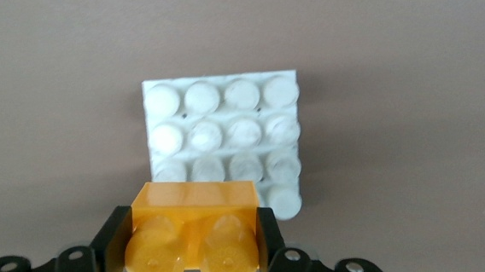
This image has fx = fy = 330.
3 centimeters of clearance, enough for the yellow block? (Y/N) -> N
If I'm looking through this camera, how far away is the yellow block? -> 15.0 centimeters
